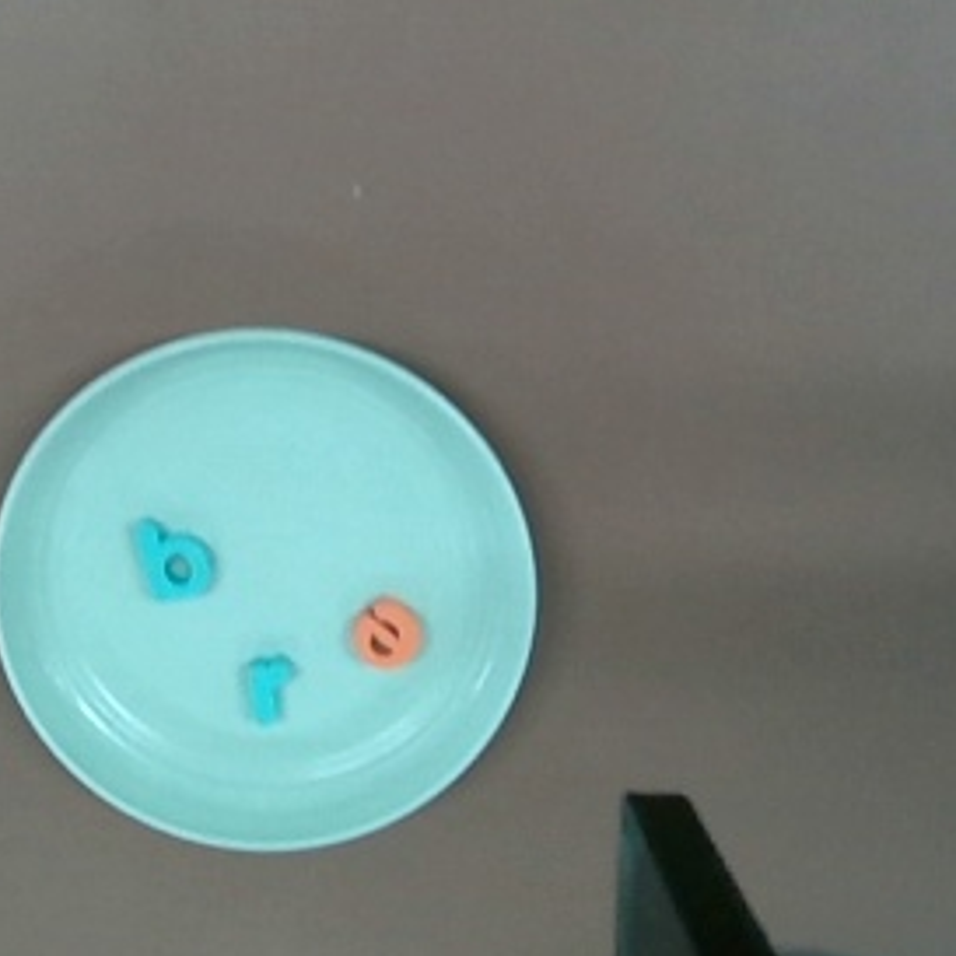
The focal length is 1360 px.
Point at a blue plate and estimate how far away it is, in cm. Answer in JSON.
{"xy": [236, 485], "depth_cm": 50.6}
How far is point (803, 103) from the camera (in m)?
0.474
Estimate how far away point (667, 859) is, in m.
0.130
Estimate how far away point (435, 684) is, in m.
0.511
